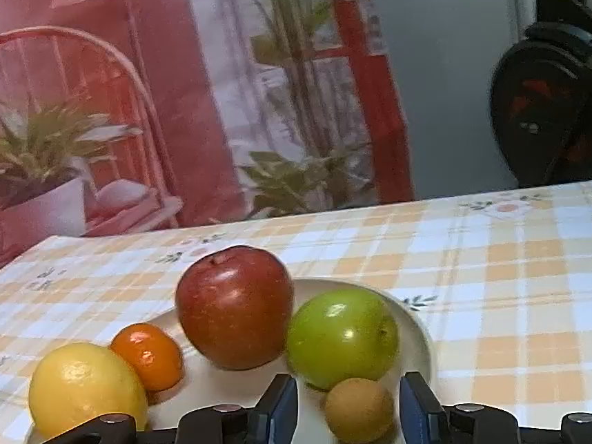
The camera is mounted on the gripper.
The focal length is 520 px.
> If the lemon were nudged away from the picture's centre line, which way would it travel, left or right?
Left
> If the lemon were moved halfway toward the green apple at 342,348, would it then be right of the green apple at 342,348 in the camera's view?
No
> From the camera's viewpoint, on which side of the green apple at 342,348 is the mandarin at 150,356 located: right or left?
Left
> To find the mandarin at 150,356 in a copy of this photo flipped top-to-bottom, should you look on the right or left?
Left
